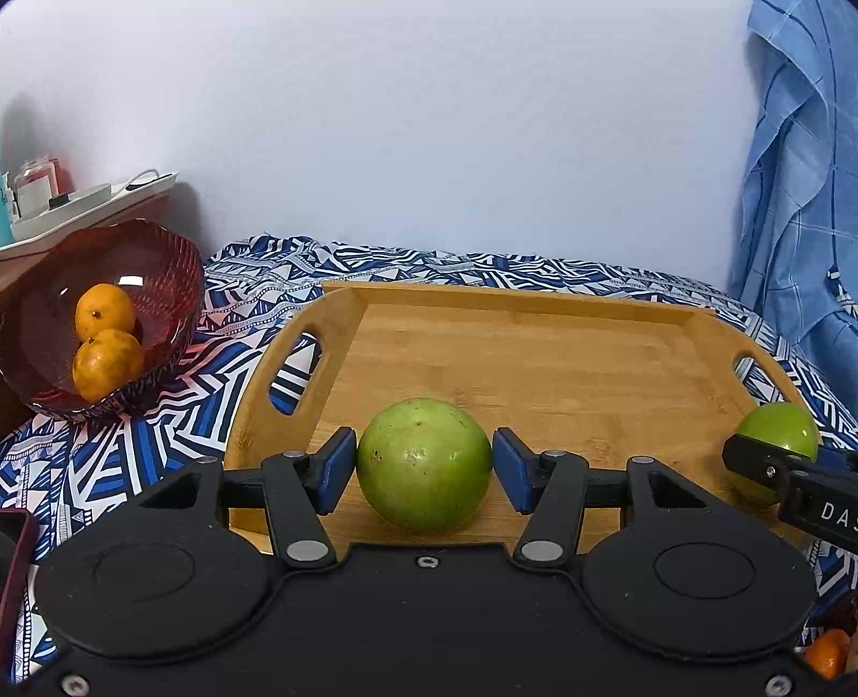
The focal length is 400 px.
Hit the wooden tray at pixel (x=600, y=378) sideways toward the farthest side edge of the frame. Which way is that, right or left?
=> left
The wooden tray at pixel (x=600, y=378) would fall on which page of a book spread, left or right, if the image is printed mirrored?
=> left
